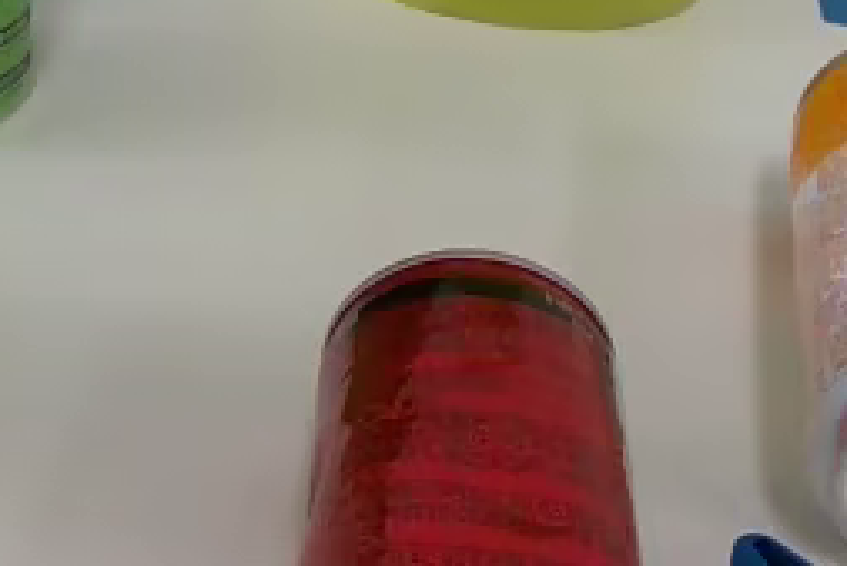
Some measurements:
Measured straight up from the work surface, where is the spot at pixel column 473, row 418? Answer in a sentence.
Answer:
Relative to the work surface, the height of the spot at pixel column 473, row 418 is 5.2 cm.
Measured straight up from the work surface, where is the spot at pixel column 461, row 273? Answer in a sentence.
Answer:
The spot at pixel column 461, row 273 is 5.2 cm above the work surface.
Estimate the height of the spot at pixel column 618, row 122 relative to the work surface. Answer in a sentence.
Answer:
The spot at pixel column 618, row 122 is 0.0 cm above the work surface.
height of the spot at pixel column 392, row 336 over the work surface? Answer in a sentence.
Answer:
The spot at pixel column 392, row 336 is 4.8 cm above the work surface.
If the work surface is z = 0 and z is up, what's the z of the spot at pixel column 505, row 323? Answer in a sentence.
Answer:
Measured up from the work surface, the spot at pixel column 505, row 323 is at 5.2 cm.
